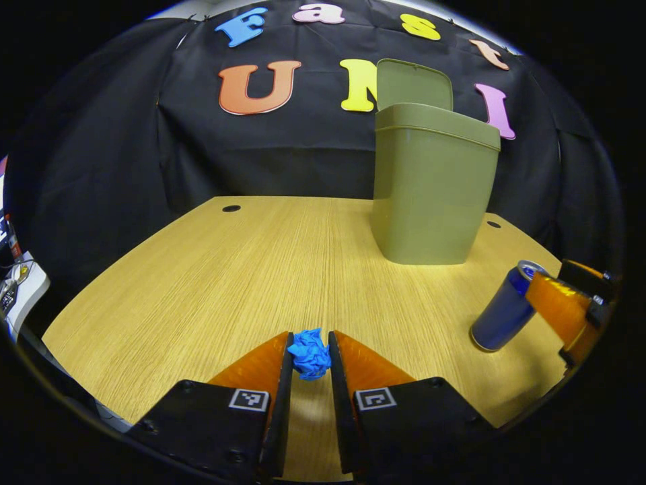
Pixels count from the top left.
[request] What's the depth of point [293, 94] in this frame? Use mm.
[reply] 559 millimeters
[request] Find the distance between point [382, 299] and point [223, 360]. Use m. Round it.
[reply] 0.20 meters
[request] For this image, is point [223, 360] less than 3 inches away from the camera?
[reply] no
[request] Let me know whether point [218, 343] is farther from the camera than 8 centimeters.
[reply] yes
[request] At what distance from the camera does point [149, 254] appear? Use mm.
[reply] 316 millimeters
